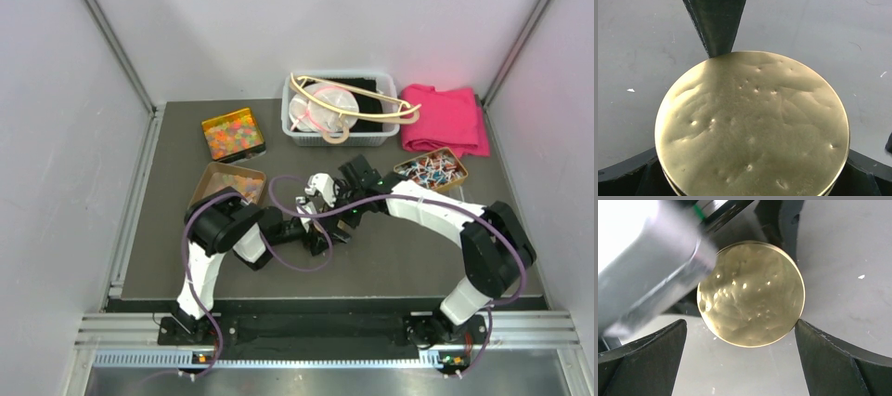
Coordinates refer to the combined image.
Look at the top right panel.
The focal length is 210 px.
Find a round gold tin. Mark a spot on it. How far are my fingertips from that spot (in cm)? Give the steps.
Where the fingertips would meet: at (749, 135), depth ≈ 14.9 cm
Round gold tin: at (751, 134), depth ≈ 8.3 cm
Forward = object depth − fingertip depth = 8.3 − 14.9 = -6.6 cm
Right of the fingertips ≈ 0.0 cm
Down from the fingertips ≈ -0.9 cm
Distance = √(forward² + right² + down²) = √((-6.6)² + 0.0² + (-0.9)²) = 6.7 cm
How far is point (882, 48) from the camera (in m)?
0.215
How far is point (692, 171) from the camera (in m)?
0.075
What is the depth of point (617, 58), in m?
0.194
